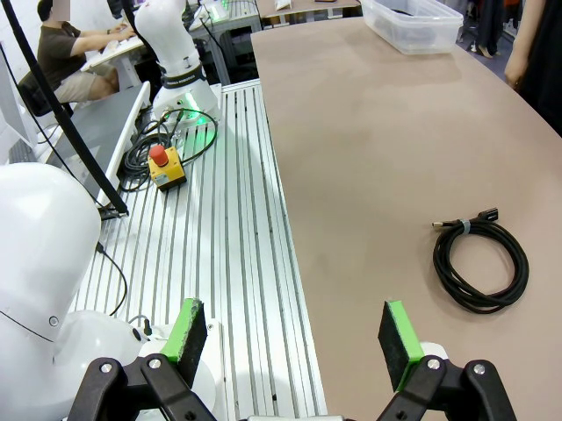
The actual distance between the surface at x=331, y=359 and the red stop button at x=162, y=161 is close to 572 millimeters.
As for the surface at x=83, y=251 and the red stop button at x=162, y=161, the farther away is the red stop button at x=162, y=161.
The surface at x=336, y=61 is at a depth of 722 millimeters.
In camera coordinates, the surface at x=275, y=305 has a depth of 520 millimeters.
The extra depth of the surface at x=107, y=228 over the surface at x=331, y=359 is 387 millimeters.
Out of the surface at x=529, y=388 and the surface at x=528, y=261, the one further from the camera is the surface at x=528, y=261.
